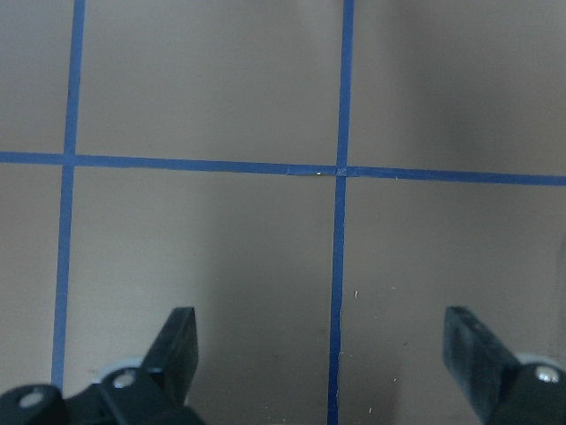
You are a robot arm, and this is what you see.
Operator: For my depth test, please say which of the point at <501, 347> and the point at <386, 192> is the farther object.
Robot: point at <386, 192>
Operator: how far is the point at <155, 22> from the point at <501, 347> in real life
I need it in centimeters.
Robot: 38.3
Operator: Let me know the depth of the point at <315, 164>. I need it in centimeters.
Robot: 38.3
